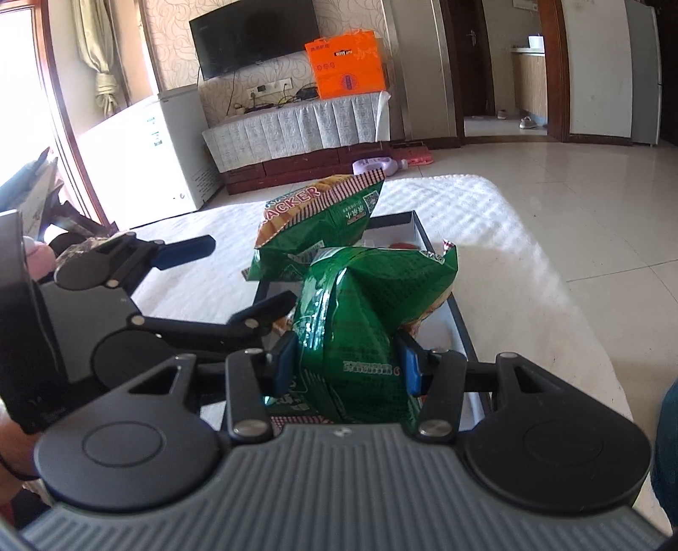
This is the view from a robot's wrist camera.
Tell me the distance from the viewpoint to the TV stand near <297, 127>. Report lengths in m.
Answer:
around 1.79 metres
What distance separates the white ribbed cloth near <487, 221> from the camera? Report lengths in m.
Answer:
around 0.39 metres
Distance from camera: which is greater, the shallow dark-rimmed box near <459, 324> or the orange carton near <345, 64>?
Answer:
the orange carton
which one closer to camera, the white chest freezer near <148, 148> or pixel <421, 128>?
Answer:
the white chest freezer near <148, 148>
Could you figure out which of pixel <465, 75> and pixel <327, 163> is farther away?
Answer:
pixel <465, 75>
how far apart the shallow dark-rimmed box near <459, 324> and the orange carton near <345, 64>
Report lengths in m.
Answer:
around 1.75 metres
